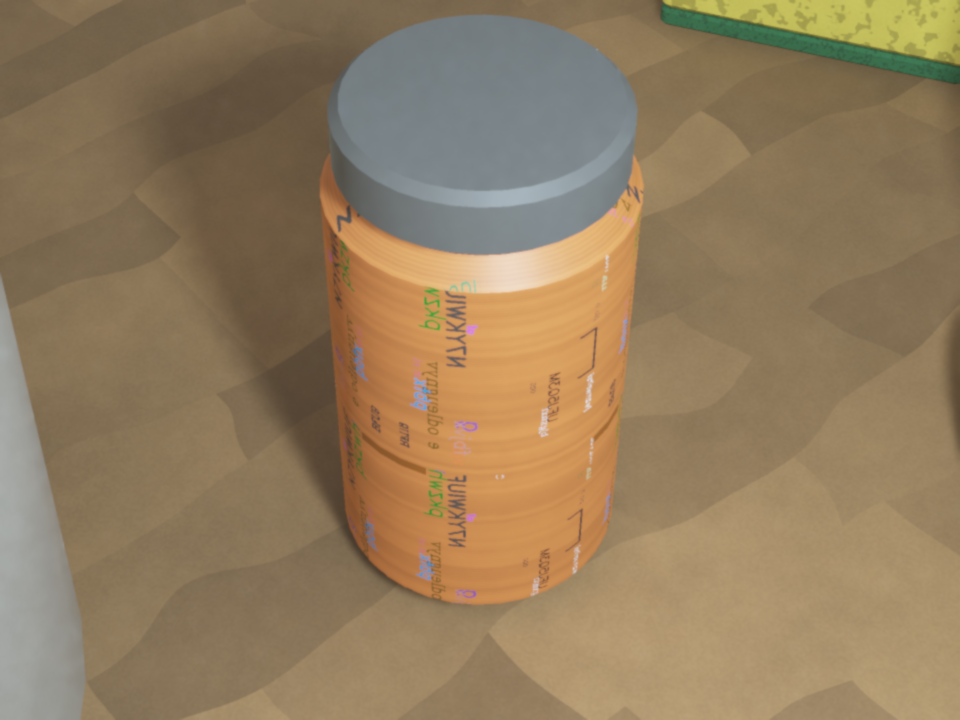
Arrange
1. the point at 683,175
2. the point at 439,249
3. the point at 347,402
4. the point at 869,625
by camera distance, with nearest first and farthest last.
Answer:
the point at 439,249 → the point at 347,402 → the point at 869,625 → the point at 683,175

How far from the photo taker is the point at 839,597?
1.233 ft

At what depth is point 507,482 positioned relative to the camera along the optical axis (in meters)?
0.337

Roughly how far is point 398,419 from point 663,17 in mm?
245

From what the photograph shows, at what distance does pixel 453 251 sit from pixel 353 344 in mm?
40

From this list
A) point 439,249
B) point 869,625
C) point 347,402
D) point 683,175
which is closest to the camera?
point 439,249

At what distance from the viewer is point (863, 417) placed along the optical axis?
414 millimetres

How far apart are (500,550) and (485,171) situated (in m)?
0.096

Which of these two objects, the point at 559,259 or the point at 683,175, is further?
the point at 683,175

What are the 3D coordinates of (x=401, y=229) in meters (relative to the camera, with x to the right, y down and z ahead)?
(-0.014, -0.023, 0.296)

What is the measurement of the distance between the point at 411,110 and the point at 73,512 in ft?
0.479

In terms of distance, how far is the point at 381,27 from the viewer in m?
0.530

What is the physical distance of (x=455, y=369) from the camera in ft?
1.029

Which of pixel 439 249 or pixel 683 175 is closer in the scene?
pixel 439 249

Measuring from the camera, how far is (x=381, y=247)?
303 millimetres

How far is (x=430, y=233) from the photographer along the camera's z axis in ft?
0.964

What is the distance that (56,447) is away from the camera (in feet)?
1.330

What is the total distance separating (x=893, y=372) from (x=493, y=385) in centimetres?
15.0

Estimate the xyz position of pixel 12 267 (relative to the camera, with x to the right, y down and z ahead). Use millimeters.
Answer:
(-126, -25, 450)

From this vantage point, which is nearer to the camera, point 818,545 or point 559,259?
point 559,259

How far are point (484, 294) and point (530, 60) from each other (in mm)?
48

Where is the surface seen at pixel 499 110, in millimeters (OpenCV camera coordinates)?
(4, -45, 303)

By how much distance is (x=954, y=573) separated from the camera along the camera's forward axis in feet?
1.249
